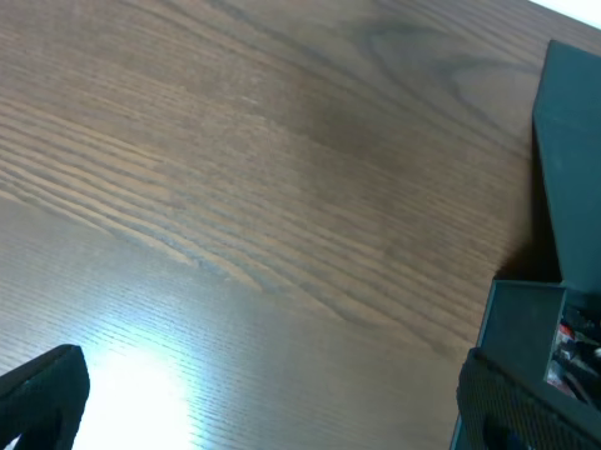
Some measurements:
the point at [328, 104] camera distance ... 375 mm.
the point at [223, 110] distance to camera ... 360 mm.
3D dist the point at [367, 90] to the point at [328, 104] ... 39 mm.
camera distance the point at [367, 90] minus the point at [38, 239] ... 54 mm.
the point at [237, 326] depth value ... 348 mm.
